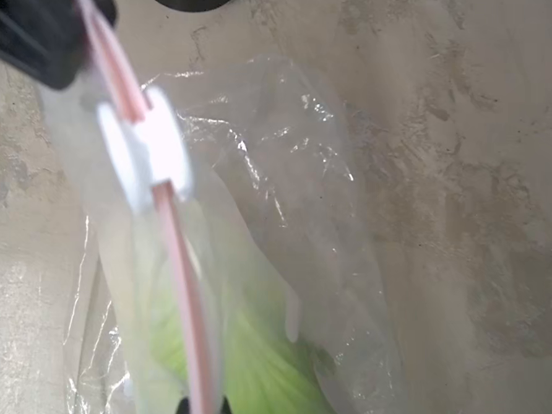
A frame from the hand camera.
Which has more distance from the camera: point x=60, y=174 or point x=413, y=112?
Point x=413, y=112.
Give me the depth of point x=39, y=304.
27.8 cm.
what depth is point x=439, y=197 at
37.2 cm.
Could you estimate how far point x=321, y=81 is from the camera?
38.1 cm.
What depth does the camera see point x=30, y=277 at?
28.1 cm.
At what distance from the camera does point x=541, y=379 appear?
34.7 cm.
